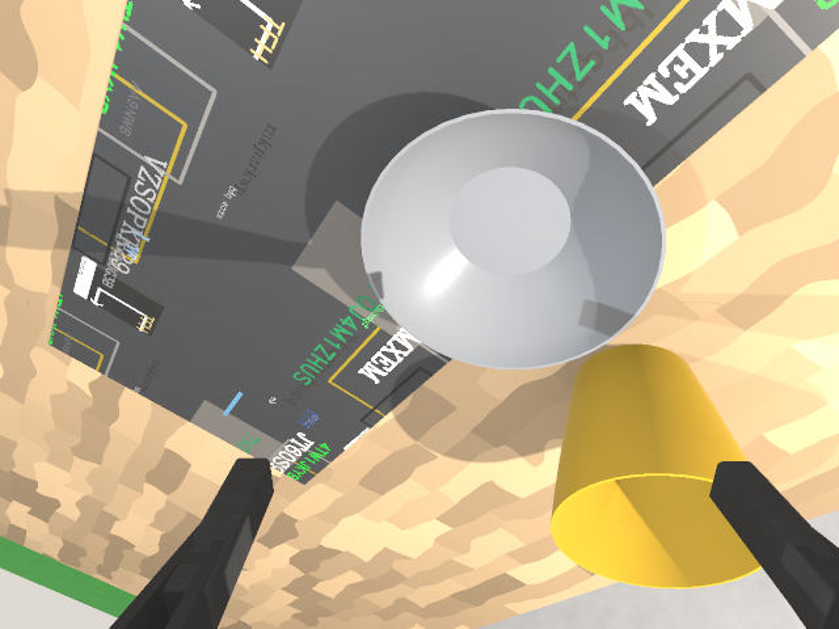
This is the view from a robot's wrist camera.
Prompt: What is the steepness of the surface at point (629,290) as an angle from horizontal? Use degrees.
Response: 52

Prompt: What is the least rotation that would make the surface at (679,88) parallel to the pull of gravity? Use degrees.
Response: 90

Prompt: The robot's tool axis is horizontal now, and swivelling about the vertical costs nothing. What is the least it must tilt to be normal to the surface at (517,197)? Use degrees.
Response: 90

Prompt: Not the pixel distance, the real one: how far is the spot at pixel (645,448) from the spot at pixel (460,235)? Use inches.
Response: 4.9

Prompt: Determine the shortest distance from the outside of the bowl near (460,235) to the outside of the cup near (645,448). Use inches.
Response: 1.0

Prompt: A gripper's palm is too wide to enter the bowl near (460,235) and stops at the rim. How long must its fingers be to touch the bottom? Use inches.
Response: 1.3

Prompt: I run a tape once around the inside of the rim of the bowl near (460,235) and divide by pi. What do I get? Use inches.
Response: 4.8

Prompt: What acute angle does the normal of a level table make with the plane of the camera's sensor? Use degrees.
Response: 50

